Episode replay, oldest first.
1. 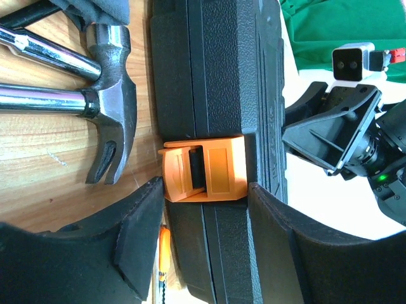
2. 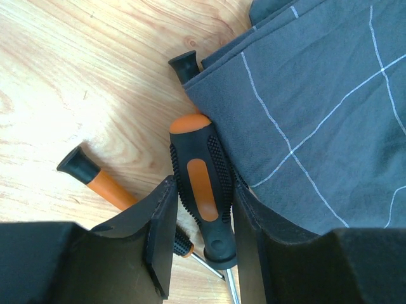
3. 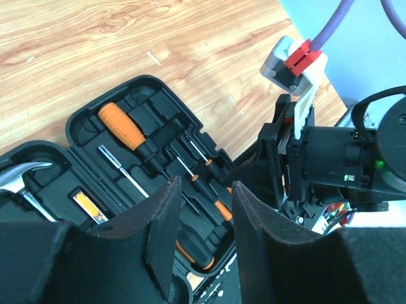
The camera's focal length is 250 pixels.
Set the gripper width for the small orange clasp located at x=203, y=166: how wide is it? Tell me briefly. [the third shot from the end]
The small orange clasp located at x=203, y=166: about 47 mm.
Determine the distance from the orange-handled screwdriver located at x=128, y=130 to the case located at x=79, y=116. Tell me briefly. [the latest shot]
Close to 54 mm.
